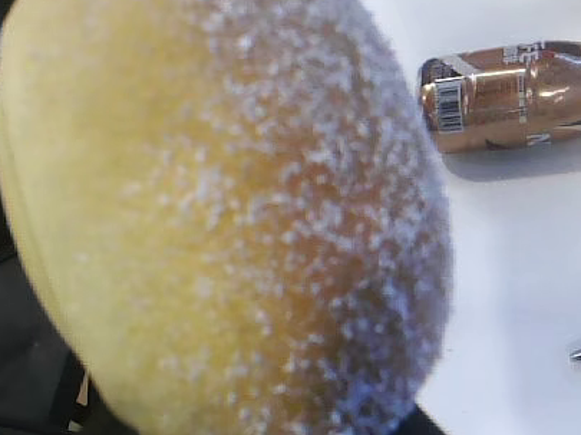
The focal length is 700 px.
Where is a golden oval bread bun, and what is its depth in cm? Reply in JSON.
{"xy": [218, 168], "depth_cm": 7.4}
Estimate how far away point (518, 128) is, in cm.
39.3
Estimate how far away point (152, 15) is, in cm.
7.5
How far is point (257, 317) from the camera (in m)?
0.076
